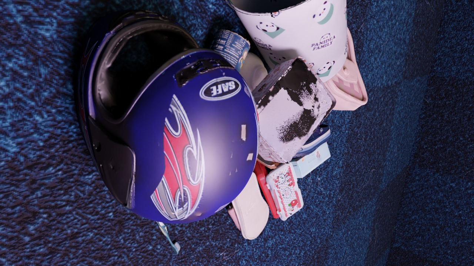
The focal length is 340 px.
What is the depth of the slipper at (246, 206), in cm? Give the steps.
Edge pixels: (253, 172), (248, 239)
Real span parallel to the image plane ≈ 17.3 cm
Span in pixels = √((253 − 248)² + (239 − 172)²) = 67 px
Distance = focal length × real span / span in pixels = 340 × 17.3 / 67 = 87.8 cm
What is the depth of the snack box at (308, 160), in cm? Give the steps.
Edge pixels: (294, 170), (329, 151)
Real span parallel to the image plane ≈ 11.6 cm
Span in pixels = √((329 − 294)² + (170 − 151)²) = 40 px
Distance = focal length × real span / span in pixels = 340 × 11.6 / 40 = 98.6 cm
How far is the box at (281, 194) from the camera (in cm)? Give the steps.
Edge pixels: (258, 159), (283, 220)
Real span parallel to the image plane ≈ 17.8 cm
Span in pixels = √((283 − 258)² + (220 − 159)²) = 66 px
Distance = focal length × real span / span in pixels = 340 × 17.8 / 66 = 91.7 cm
